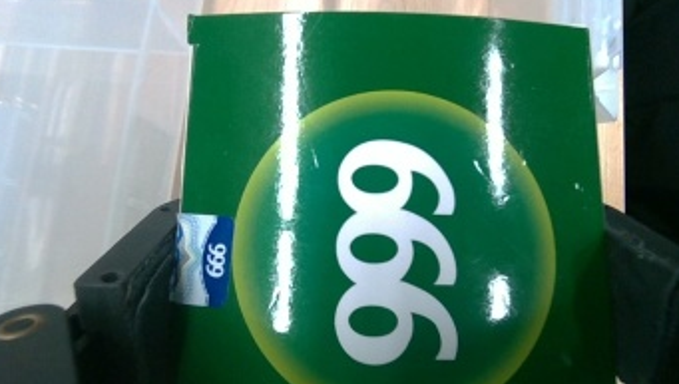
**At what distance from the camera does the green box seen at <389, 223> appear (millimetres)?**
73 mm.

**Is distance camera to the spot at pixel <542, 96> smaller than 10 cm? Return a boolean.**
True

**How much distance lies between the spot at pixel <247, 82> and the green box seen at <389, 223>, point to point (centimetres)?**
3.5 cm.

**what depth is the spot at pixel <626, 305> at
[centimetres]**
7.2 cm.

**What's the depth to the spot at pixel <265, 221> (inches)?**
2.9 in.

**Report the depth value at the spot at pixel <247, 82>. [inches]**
3.0 in.

